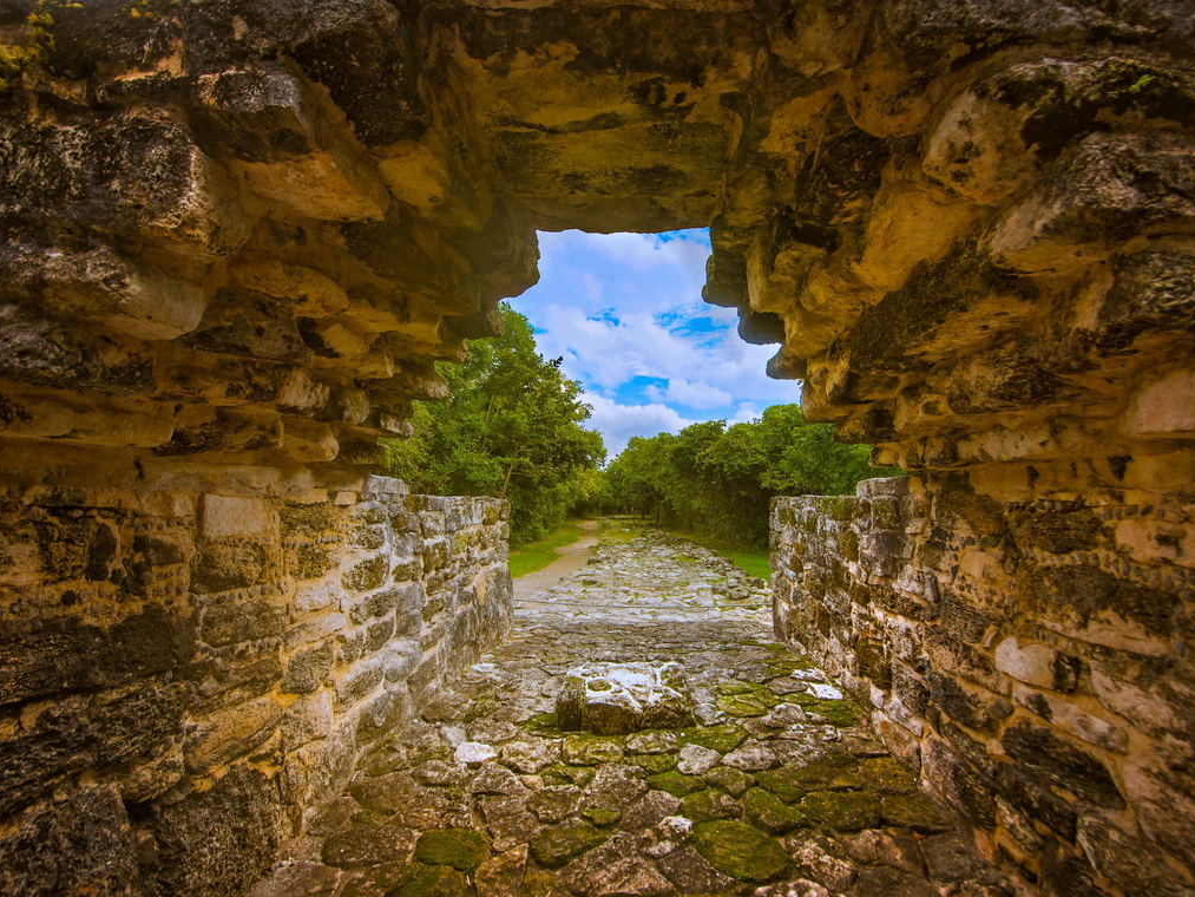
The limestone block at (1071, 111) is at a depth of 3 feet.
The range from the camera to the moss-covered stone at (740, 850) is 5 feet.
